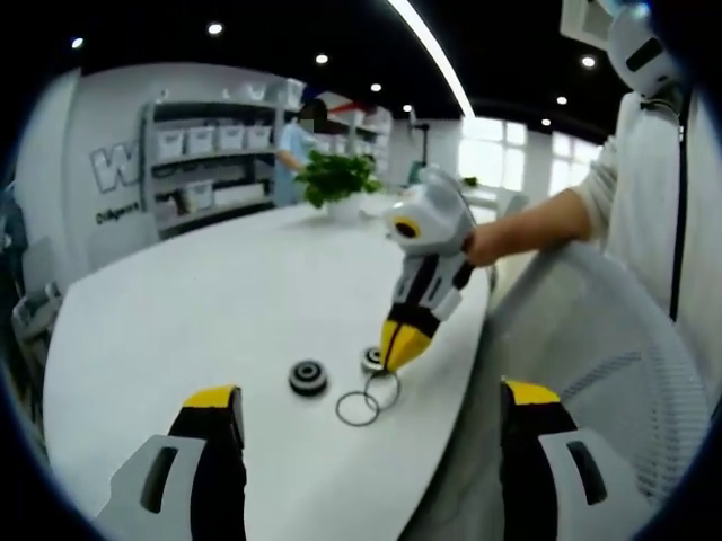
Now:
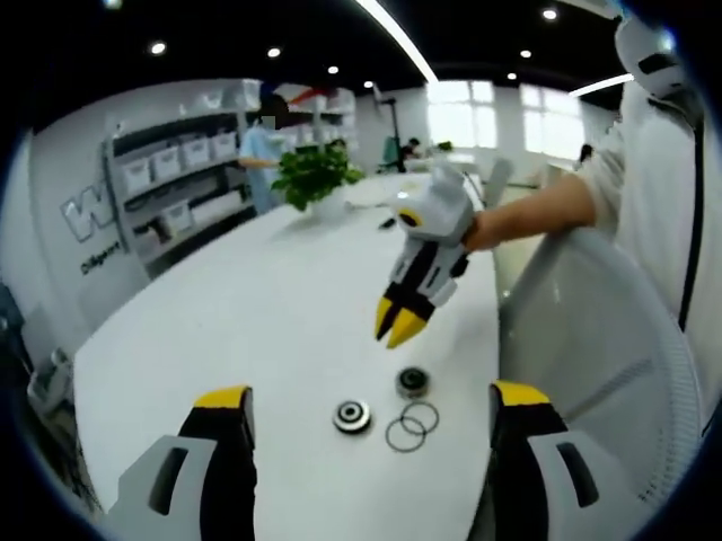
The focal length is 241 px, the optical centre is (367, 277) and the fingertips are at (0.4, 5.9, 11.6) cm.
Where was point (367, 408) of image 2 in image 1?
[325, 371]
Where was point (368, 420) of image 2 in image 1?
[323, 384]
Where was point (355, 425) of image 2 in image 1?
[309, 385]
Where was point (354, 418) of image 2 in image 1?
[310, 377]
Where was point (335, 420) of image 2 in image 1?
[291, 378]
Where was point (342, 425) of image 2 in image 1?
[296, 383]
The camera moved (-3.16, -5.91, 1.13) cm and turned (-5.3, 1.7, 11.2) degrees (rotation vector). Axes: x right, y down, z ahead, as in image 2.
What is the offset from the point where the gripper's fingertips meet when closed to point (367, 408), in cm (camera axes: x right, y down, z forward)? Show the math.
Same point in image 1: (325, 371)
Lens distortion: too large to triangulate
Depth by eye: about 24.3 cm
Right of the camera: about 0.0 cm
Down from the camera: about 14.9 cm
Offset = (right, down, depth) - fingertips = (0.0, 14.9, 24.3) - (0.4, 5.9, 11.6) = (-0.4, 9.0, 12.7) cm
Is that point where the fingertips would close? no
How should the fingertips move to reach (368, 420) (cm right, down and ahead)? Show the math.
Same point in image 1: (323, 384)
Lens distortion: too large to triangulate
Depth by eye: about 23.6 cm
Right of the camera: about 0.1 cm
Down from the camera: about 16.2 cm
Offset = (right, down, depth) - fingertips = (0.1, 16.2, 23.6) - (0.4, 5.9, 11.6) = (-0.3, 10.3, 12.0) cm
Is that point where the fingertips would close? no
